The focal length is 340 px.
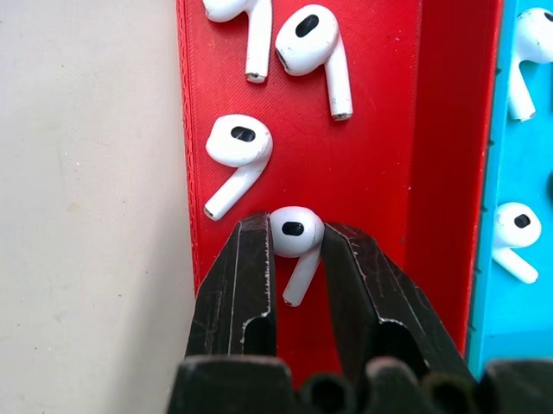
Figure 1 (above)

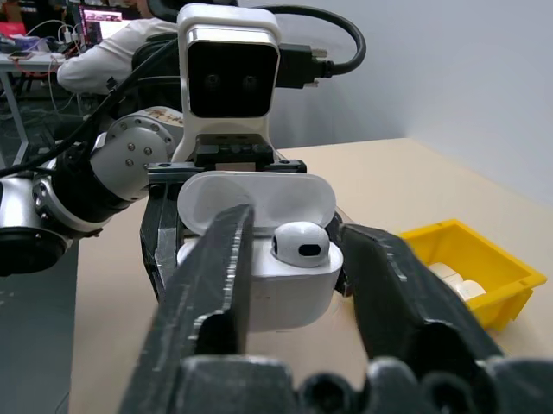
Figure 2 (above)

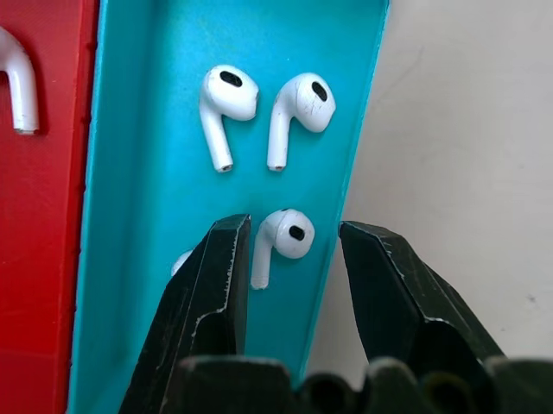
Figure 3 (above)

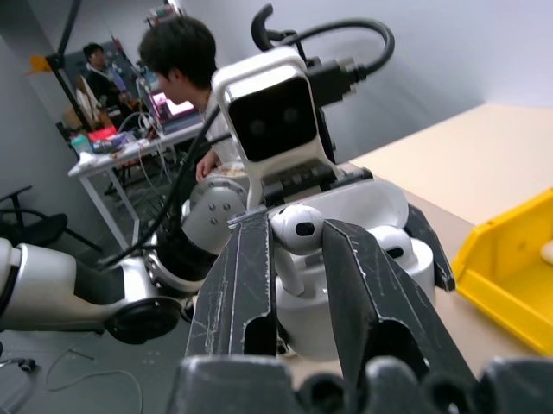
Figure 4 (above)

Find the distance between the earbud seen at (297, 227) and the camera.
approx. 10.4 centimetres
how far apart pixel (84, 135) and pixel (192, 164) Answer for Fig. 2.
approx. 11.9 centimetres
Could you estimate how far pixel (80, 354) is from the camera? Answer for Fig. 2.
approx. 30.2 centimetres
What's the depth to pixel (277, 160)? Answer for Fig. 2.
approx. 16.4 centimetres
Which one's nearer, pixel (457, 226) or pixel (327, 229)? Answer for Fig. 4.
pixel (327, 229)
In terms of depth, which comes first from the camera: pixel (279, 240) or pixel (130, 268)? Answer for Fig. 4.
pixel (279, 240)
